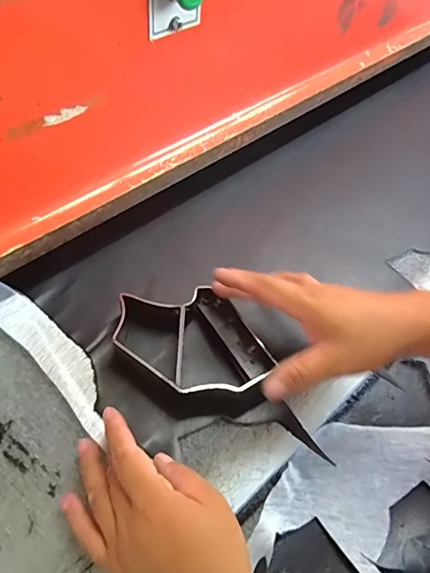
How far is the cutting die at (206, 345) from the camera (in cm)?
38.9
